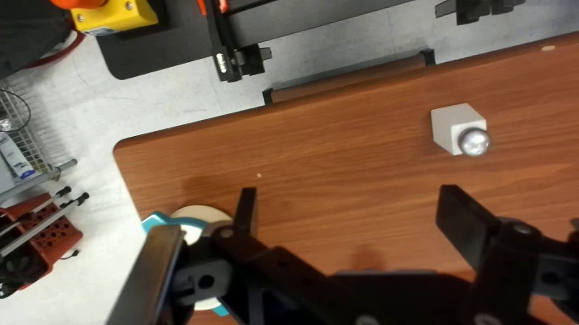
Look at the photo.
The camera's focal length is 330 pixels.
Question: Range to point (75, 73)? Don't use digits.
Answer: one hundred twenty centimetres

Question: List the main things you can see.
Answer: Wooden tabletop, white block with a silvery round part, white and teal item, black gripper parts, yellow item, wire basket, reddish-brown container

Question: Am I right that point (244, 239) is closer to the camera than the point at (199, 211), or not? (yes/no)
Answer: yes

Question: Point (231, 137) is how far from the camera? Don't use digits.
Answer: forty centimetres

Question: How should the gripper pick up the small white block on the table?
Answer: By opposite sides of its white body

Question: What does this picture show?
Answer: A view from above of a brown wooden tabletop with a small white block and a partly hidden white and teal item on it, with black gripper parts in front and other gear around the table on a pale floor.

